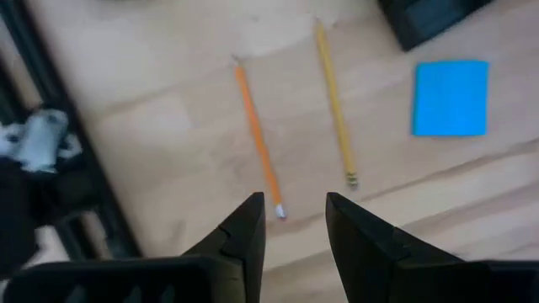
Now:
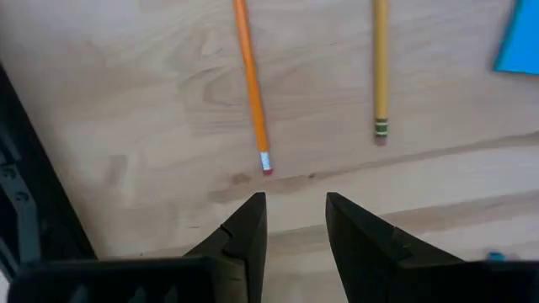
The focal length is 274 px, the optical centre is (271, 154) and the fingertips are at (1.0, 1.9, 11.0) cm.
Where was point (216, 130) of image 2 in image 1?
[245, 194]
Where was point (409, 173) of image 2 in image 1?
[376, 206]
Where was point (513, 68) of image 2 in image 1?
[422, 133]
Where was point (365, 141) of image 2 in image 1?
[343, 189]
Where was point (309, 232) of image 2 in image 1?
[313, 259]
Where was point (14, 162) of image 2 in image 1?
[115, 234]
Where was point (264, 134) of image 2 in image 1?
[278, 193]
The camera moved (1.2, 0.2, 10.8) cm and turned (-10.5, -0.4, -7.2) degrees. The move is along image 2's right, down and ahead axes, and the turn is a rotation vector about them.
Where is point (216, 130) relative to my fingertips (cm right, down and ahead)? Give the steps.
In image 1: (245, 194)
Lens distortion: small
Without the rotation = (245, 194) rotated by (10.5, 0.4, 7.2) degrees = (246, 140)
Shift in x = 246 - 216 = 30 px
Pixels from centre = 246 - 271 = -25 px
Depth = (focal length × move right - pixels from centre × move ahead) / shift = (274 × 1.2 - (-25) × 10.8) / 30 = (328.8 - (-270)) / 30 = 598.8 / 30 = 20.0 cm
Right of the camera = (x - centre x) × depth / focal length = (216 - 271) × 20.0 / 274 = -4.0 cm
Down from the camera = (y - centre y) × depth / focal length = (130 - 154) × 20.0 / 274 = -1.8 cm
From the fingertips = (right, down, depth) - fingertips = (-4.0, -1.8, 20.0) - (1.0, 1.9, 11.0) = (-5.0, -3.7, 9.0) cm
Between the fingers? no
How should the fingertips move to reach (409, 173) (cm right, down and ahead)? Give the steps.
In image 1: (376, 206)
Lens distortion: small
Without the rotation = (376, 206) rotated by (10.5, 0.4, 7.2) degrees = (372, 168)
Shift in x = 372 - 409 = -37 px
Pixels from centre = 372 - 271 = 101 px
Depth = (focal length × move right - pixels from centre × move ahead) / shift = (274 × 1.2 - 101 × 10.8) / (-37) = (328.8 - 1090.8) / (-37) = -762 / (-37) = 20.6 cm
Right of the camera = (x - centre x) × depth / focal length = (409 - 271) × 20.6 / 274 = 10.4 cm
Down from the camera = (y - centre y) × depth / focal length = (173 - 154) × 20.6 / 274 = 1.4 cm
From the fingertips = (right, down, depth) - fingertips = (10.4, 1.4, 20.6) - (1.0, 1.9, 11.0) = (9.4, -0.5, 9.6) cm
Between the fingers? no
